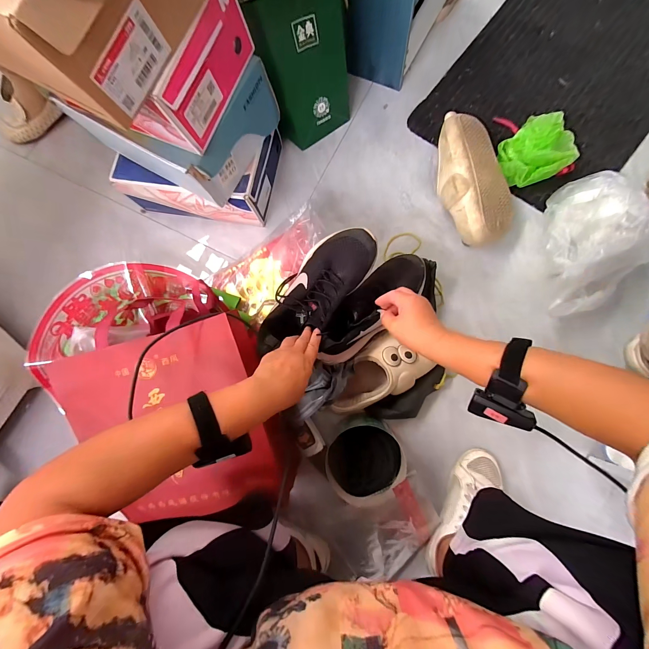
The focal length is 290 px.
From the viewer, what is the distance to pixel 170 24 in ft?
1.122

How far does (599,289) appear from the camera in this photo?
0.532 m

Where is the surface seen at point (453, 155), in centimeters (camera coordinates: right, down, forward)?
(24.9, -32.8, 55.5)

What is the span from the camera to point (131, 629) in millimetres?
193

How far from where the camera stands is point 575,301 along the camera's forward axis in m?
0.517

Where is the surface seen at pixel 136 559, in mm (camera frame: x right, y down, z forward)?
(-153, 192, 233)

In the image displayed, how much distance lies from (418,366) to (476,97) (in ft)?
2.125

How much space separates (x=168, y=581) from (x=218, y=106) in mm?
610

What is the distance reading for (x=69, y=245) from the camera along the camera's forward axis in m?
0.740

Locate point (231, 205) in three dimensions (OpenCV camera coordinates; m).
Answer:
(-0.198, -0.253, 0.610)

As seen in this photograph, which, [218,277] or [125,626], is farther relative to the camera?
[218,277]

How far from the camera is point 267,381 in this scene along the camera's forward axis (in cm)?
36.3

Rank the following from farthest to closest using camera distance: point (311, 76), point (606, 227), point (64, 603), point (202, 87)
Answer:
1. point (311, 76)
2. point (606, 227)
3. point (202, 87)
4. point (64, 603)

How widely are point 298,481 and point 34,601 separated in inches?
18.87

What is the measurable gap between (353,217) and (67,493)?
65.0 cm

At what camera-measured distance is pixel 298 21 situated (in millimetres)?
494

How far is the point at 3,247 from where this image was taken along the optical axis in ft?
2.480

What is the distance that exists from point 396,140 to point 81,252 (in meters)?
0.831

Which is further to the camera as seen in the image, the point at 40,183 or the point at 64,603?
the point at 40,183

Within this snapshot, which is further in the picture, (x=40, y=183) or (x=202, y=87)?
(x=40, y=183)

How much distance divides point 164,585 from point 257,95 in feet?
2.245

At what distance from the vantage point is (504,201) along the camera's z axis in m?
0.566

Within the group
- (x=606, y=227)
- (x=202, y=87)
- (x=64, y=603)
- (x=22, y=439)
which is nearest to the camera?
(x=64, y=603)
